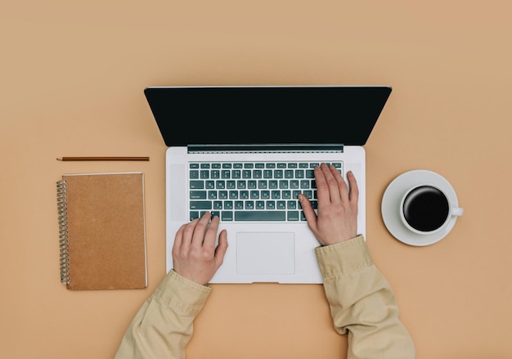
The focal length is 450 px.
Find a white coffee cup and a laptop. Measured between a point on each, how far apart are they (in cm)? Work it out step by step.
White coffee cup: pixel (427, 208), depth ≈ 73.6 cm
Laptop: pixel (259, 167), depth ≈ 78.4 cm
Gap across the image ≈ 28.3 cm
Depth gap = 78.4 - 73.6 = 4.8 cm
Straight-line distance = √(gap across the image² + depth gap²) = √(28.3² + 4.8²) = 28.7 cm
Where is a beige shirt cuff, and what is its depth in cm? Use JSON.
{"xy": [343, 258], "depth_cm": 76.1}
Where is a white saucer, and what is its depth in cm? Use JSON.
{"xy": [395, 206], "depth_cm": 78.4}
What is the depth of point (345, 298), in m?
0.76
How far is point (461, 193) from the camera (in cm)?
80.5
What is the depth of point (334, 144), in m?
0.78
